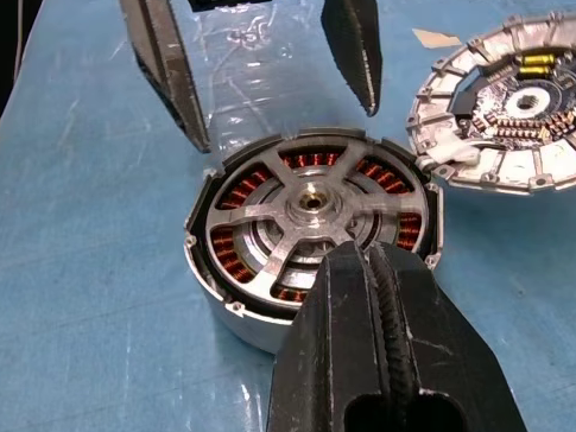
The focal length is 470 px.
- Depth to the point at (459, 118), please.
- 18.9 cm
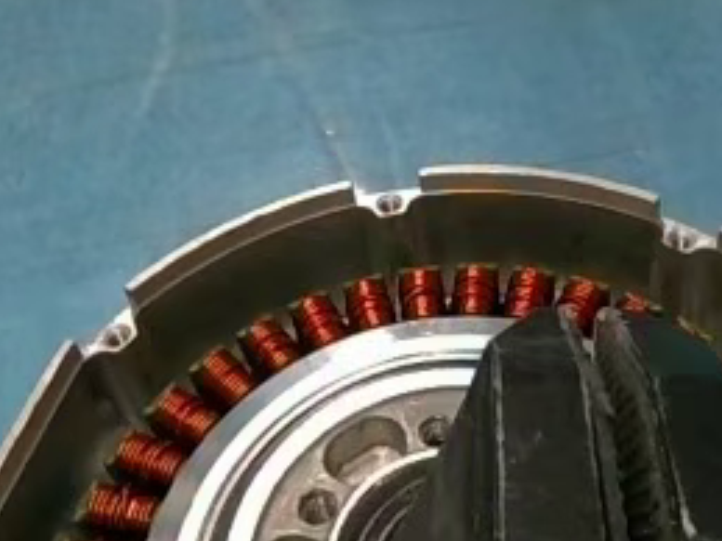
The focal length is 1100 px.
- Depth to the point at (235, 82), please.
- 20.0 cm
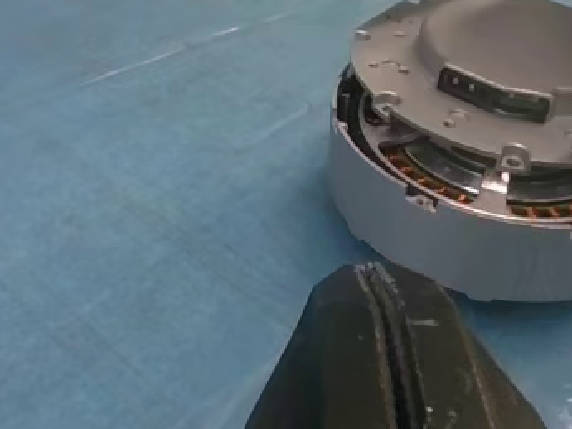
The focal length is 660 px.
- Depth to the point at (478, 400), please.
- 6.6 cm
